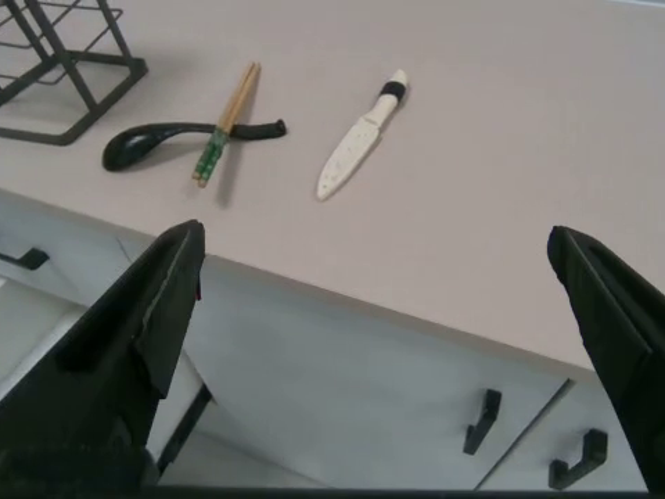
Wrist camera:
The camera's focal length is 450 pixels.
Q: How far is the surface at 518,426 from me, looking through this camera (centimetres)? Round it. Just the number.
A: 43
Q: Please report the distance between the lens and the surface at 650,225. Use centimetres. Round it. Just the number.
A: 37
Q: The surface at 474,212 or the surface at 263,107, which one's closer?
A: surface at 474,212
Q: What's the camera depth reading for the surface at 81,204 (centimetres)? Round it. Just the number.
A: 38
Q: distance from camera to the surface at 406,194 (centimetres)? Round it. Just the number.
A: 40
Q: How far does the surface at 276,178 lie from the point of view of this shot (centimetres)? Round it. Just the number.
A: 41
Q: Can you estimate how far the surface at 81,204 is from the surface at 518,426 (centimetres)? Round it. Just the number.
A: 44
